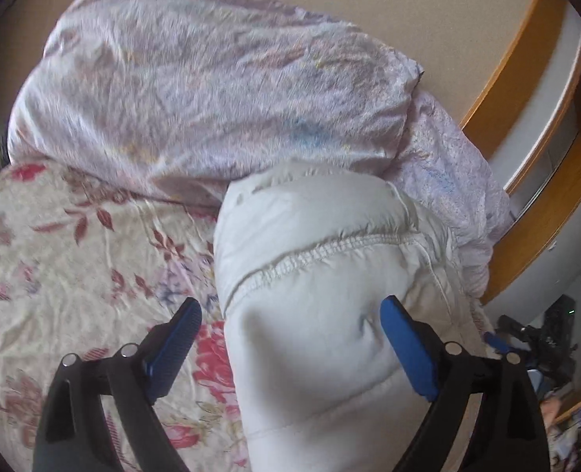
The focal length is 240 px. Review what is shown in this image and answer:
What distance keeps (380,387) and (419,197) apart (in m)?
0.35

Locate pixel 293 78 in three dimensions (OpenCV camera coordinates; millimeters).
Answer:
(3, -196, 254)

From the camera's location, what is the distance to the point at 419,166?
368 millimetres

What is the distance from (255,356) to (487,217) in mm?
590

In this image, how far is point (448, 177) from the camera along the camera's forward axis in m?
0.36

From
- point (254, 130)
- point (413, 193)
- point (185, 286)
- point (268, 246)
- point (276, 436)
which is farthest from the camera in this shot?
point (413, 193)

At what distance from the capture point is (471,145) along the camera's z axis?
1.233 ft

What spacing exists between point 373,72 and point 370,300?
1.057ft

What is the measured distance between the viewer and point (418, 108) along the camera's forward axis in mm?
334

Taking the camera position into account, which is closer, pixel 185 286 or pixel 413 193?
pixel 185 286

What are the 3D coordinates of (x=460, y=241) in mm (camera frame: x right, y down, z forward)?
(358, 11, 417)

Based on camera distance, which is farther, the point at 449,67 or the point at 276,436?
the point at 449,67

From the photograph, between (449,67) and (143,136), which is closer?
(143,136)

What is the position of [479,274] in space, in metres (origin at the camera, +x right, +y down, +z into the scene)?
(0.499, 0.102, 0.487)

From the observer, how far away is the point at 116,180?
233 mm

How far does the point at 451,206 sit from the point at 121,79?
571 mm

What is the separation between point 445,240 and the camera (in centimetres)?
24.8

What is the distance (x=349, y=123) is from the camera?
283 millimetres

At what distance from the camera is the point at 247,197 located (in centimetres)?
19.5

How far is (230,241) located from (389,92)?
1.034 feet

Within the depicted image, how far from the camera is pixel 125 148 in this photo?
0.712 feet

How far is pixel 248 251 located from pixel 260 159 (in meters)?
0.15

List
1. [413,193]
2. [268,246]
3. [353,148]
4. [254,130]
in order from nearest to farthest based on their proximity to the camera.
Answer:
[268,246] → [254,130] → [353,148] → [413,193]
